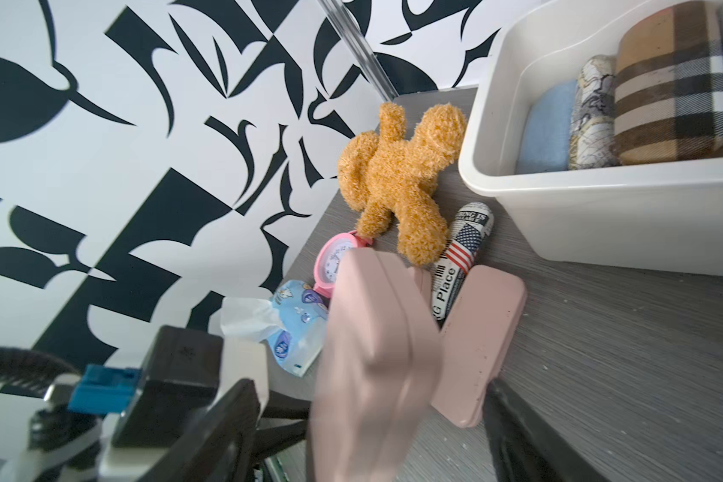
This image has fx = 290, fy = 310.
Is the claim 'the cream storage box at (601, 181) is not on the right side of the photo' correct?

no

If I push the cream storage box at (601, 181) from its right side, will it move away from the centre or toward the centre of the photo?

toward the centre

